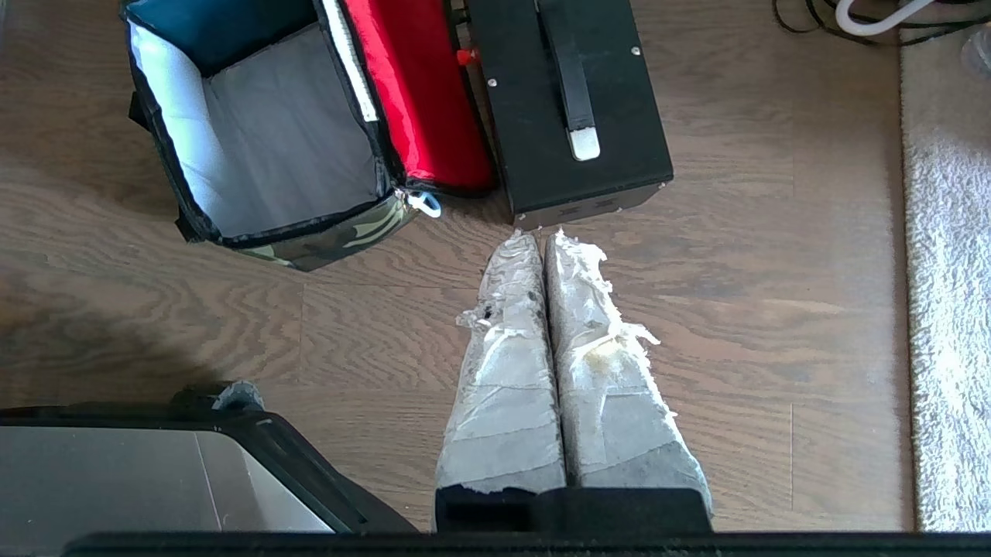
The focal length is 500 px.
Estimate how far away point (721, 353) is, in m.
0.613
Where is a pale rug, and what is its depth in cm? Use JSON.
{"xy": [944, 95], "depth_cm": 62.6}
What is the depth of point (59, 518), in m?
0.372
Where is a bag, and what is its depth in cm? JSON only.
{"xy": [300, 101], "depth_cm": 64.6}
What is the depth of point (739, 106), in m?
0.637
